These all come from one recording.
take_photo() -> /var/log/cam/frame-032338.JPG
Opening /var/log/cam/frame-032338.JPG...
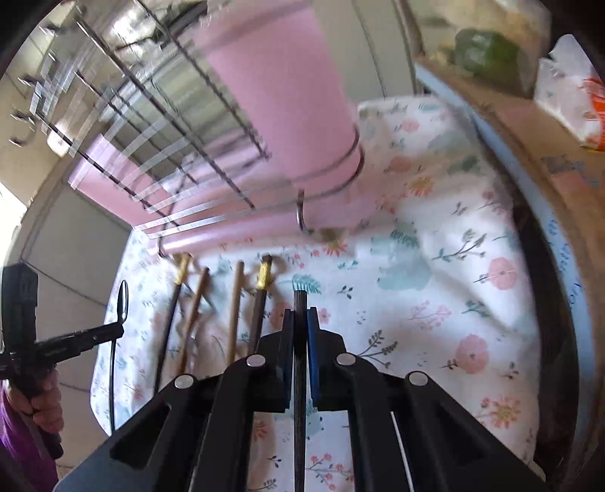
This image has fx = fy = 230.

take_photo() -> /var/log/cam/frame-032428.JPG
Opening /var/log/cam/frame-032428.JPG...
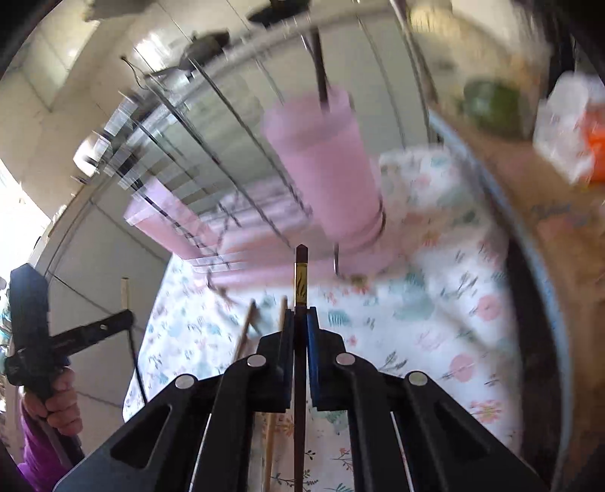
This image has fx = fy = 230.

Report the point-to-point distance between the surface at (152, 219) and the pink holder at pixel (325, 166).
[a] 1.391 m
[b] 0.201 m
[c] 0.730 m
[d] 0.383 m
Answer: [b] 0.201 m
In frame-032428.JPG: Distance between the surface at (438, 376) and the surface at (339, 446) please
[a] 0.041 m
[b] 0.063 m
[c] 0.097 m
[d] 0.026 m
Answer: [c] 0.097 m
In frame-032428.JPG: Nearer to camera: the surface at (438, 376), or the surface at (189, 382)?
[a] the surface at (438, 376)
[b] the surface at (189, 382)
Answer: [b] the surface at (189, 382)
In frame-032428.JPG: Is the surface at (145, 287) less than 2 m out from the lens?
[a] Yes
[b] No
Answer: [a] Yes
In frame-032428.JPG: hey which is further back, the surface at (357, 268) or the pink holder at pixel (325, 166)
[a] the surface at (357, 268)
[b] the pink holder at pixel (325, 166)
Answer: [a] the surface at (357, 268)
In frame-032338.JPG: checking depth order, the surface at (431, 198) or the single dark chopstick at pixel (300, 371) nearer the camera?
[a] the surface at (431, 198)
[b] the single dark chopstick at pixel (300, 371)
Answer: [b] the single dark chopstick at pixel (300, 371)
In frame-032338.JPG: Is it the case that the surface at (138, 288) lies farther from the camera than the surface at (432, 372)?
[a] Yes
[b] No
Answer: [a] Yes
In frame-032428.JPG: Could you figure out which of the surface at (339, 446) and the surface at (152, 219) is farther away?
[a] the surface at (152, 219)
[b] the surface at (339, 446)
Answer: [a] the surface at (152, 219)
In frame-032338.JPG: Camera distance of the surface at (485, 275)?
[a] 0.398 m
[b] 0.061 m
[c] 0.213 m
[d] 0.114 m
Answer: [d] 0.114 m
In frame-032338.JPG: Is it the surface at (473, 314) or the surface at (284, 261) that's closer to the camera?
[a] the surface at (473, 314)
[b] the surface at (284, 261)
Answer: [a] the surface at (473, 314)
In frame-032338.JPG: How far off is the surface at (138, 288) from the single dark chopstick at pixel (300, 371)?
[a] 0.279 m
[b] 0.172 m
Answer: [a] 0.279 m
